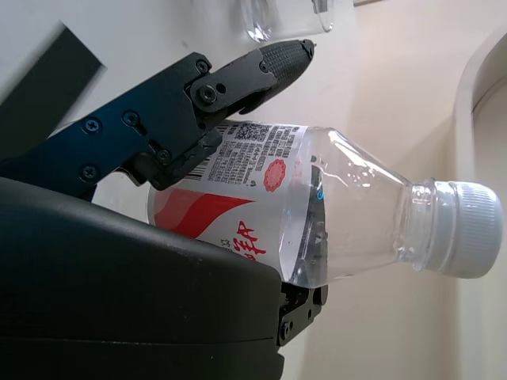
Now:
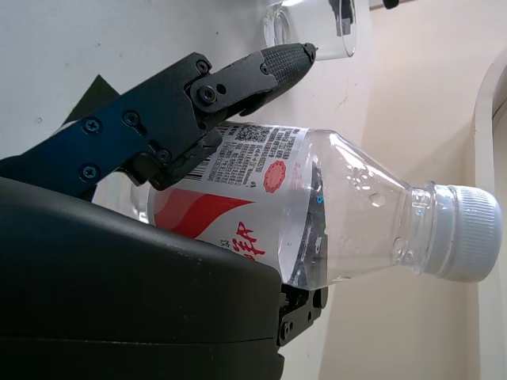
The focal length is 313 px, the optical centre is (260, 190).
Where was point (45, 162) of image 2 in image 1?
on the gripper
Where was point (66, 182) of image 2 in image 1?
on the gripper
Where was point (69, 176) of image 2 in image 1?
on the gripper
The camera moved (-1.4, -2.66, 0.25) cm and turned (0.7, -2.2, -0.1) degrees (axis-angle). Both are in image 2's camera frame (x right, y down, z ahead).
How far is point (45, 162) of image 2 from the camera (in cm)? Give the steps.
In image 1: it moves with the camera, so can't triangulate
Depth ≈ 6.4 cm
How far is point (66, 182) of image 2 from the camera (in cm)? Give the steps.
In image 1: it moves with the camera, so can't triangulate
Depth ≈ 6.6 cm
